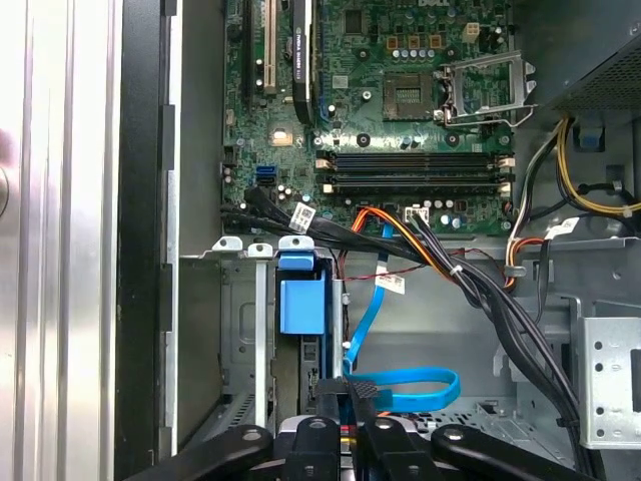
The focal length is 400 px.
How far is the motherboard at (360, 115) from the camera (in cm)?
33.4
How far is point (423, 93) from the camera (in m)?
0.336
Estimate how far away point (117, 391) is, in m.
0.180
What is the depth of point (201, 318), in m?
0.296
